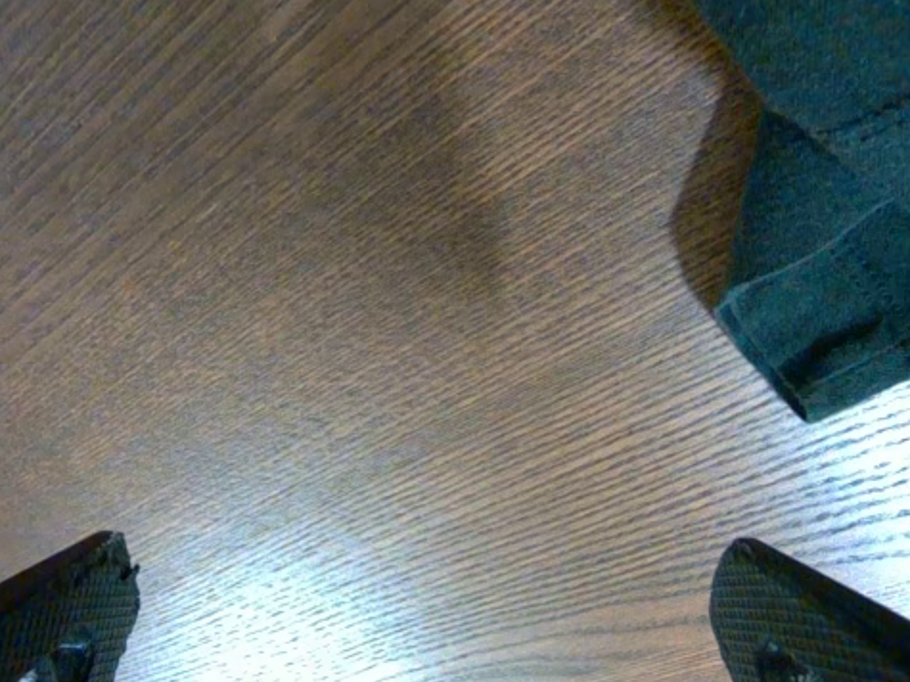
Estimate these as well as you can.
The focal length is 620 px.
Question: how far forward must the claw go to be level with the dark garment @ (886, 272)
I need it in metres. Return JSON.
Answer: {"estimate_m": 0.05}

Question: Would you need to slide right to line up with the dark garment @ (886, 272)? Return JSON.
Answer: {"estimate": true}

